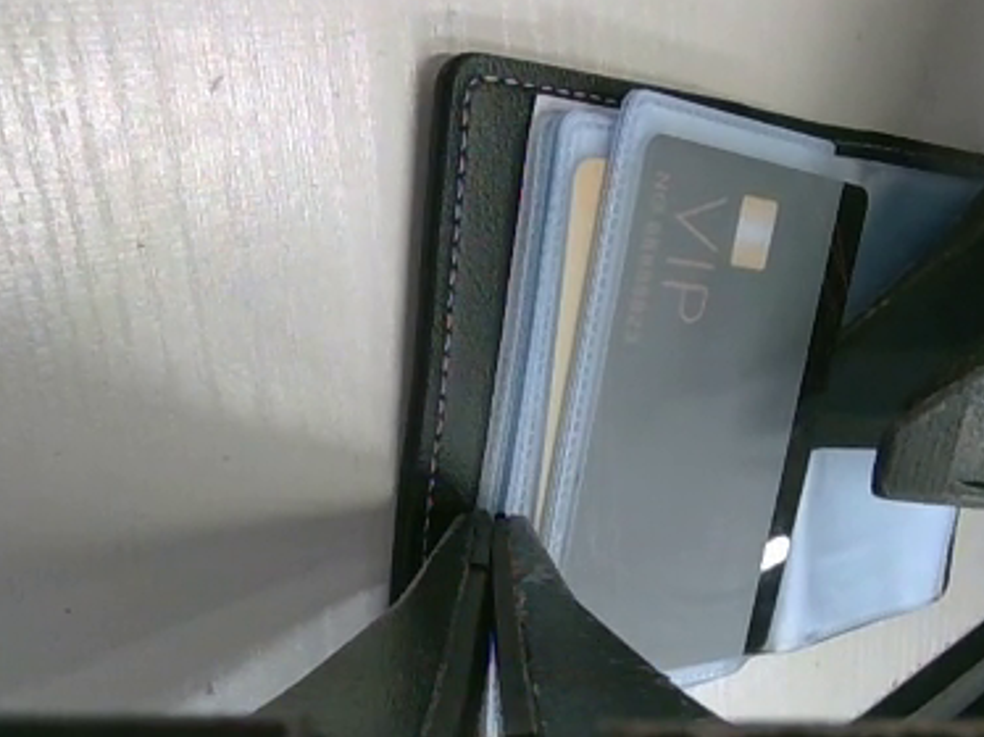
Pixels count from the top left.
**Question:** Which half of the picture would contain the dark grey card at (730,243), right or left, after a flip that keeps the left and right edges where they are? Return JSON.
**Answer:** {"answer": "right"}

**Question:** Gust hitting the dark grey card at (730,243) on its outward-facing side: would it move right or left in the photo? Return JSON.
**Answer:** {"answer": "left"}

